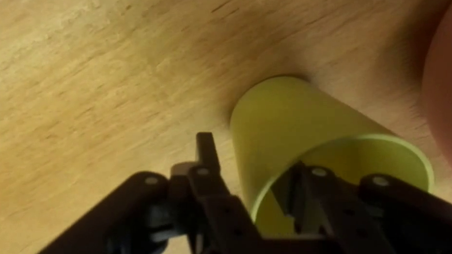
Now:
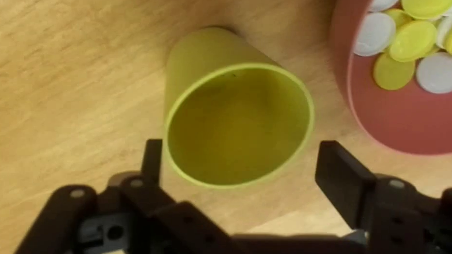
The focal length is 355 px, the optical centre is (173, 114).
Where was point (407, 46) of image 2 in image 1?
out of view
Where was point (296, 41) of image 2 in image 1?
[375, 87]
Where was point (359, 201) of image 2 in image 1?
on the gripper
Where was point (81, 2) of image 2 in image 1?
[138, 56]
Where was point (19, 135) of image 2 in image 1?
[66, 198]
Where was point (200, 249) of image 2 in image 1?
on the gripper
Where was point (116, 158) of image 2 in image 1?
hidden
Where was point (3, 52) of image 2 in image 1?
[53, 112]
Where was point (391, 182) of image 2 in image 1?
on the gripper
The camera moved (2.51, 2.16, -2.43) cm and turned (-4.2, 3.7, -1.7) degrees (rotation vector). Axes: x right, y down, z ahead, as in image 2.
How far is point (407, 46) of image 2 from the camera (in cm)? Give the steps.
Same point in image 1: out of view, so can't triangulate
Estimated depth ≈ 24.7 cm
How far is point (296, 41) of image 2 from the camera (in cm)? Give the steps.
Same point in image 1: (375, 87)
Lens distortion: small
Without the rotation = (375, 87) rotated by (4.2, -3.7, 1.7) degrees = (348, 68)
Shift in x = 348 - 296 = 52 px
Pixels from centre = 348 - 173 = 175 px
Depth = (focal length × move right - pixels from centre × move ahead) / shift = (355 × 2.51 - 175 × (-2.43)) / 52 = (891.05 - (-425.25)) / 52 = 1316.3 / 52 = 25.3 cm
